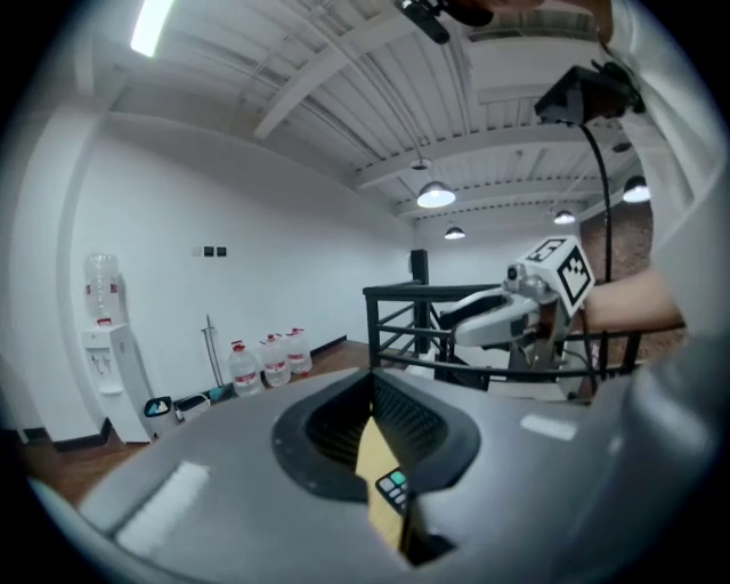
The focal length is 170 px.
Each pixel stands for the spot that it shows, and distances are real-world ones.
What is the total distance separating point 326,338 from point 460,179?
403.7 centimetres

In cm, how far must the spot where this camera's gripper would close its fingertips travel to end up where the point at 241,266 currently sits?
183.1

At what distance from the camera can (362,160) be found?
246.7cm

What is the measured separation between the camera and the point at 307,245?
2.130 m

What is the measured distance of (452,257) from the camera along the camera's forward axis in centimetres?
539.9

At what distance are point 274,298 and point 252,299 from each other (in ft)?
0.798

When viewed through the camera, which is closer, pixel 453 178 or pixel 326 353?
pixel 326 353

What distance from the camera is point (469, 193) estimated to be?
11.342ft

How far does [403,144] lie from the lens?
2098 millimetres

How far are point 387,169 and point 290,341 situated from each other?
2862mm

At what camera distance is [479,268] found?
4.942m

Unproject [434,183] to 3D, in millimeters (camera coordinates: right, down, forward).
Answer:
(817, -1269, 1824)

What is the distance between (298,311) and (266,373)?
79.0 centimetres

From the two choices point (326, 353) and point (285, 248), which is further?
point (326, 353)

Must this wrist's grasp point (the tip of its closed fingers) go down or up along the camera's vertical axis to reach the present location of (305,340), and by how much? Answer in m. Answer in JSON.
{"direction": "down", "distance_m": 0.547}

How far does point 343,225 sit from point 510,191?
382.3 centimetres

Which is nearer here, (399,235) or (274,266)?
(274,266)

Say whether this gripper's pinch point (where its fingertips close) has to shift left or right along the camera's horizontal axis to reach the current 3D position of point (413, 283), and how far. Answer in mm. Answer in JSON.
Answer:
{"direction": "right", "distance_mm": 425}

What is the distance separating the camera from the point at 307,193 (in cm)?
208.1

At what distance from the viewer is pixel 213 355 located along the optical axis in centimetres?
118.5

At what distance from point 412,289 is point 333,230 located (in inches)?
80.36

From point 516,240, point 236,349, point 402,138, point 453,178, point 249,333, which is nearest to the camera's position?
point 236,349

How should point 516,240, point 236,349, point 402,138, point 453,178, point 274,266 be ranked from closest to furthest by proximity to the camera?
point 236,349 → point 274,266 → point 402,138 → point 453,178 → point 516,240

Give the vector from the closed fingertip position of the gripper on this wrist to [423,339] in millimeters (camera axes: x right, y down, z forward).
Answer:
(623, 513, 1694)

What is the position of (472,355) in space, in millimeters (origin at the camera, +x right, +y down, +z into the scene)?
(2894, 1836, 4094)

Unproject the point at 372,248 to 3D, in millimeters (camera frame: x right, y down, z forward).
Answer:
(125, -813, 3460)

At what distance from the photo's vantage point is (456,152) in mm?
1877
